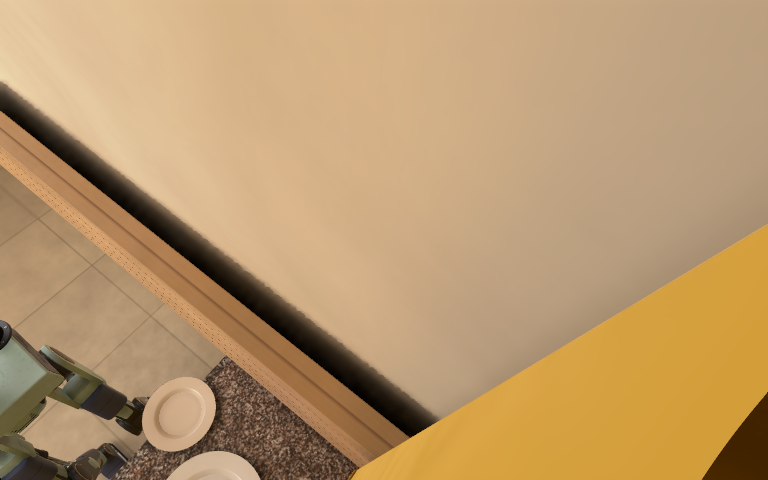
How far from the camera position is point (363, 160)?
26.1cm

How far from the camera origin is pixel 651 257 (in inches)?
7.10

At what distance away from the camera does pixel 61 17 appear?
40.1cm

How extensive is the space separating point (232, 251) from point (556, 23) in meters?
0.608

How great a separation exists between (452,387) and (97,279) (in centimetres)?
236.0

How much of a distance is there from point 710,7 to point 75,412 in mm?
2493

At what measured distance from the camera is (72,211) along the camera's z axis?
80.2cm

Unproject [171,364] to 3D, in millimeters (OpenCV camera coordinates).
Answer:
(-1013, 593, 2084)

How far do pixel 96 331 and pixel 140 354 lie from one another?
0.257 meters

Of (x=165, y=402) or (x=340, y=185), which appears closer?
(x=340, y=185)

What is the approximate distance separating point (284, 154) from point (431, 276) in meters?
0.140

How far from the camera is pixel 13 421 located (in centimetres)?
106.3

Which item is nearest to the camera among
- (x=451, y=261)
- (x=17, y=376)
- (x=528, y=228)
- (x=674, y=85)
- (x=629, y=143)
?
(x=674, y=85)

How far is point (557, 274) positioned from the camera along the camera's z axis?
226 millimetres

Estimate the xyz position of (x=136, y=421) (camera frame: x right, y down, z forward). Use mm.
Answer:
(-857, 628, 1514)

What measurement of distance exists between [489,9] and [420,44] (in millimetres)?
35

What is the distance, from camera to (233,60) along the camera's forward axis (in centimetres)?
27.1

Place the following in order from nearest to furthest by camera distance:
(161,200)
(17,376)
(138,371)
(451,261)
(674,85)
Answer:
(674,85)
(451,261)
(161,200)
(17,376)
(138,371)

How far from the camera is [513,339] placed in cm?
30.7

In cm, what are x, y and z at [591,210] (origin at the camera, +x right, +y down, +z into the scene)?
(8.6, -1.2, 18.2)

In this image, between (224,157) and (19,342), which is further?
(19,342)

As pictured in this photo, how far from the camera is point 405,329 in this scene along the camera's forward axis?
0.433 meters

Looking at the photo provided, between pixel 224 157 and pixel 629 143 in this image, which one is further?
pixel 224 157
